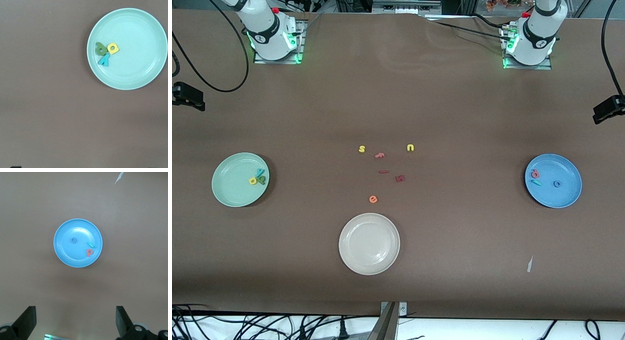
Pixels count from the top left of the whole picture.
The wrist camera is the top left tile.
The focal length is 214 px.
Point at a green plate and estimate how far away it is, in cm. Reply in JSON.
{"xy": [144, 67], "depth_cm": 55.6}
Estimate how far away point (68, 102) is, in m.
0.593
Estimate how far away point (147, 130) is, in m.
0.621
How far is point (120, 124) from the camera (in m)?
0.615
